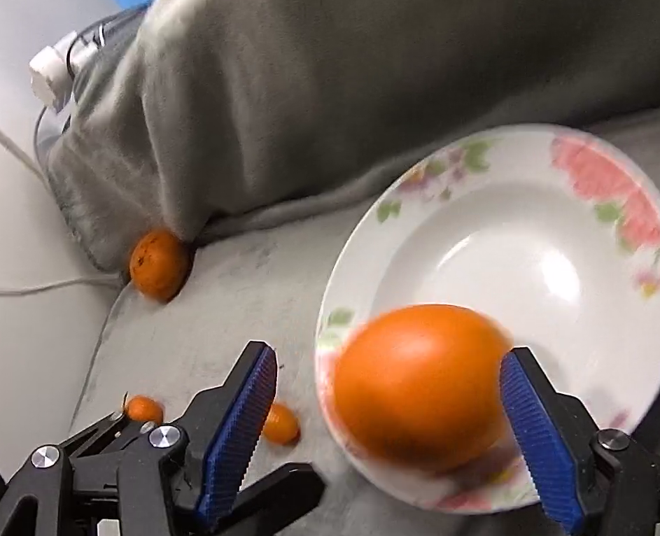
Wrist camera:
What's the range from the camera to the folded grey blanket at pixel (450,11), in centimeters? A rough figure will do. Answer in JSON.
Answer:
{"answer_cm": 19}
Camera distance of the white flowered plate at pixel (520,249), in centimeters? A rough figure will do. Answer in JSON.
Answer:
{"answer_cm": 20}
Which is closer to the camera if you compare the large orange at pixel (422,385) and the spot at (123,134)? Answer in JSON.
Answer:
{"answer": "large orange at pixel (422,385)"}
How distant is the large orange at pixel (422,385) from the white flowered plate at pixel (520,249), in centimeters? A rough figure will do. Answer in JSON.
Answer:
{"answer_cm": 11}
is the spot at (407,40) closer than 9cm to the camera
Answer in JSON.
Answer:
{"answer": false}
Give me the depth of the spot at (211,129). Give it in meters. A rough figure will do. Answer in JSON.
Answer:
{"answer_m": 0.31}
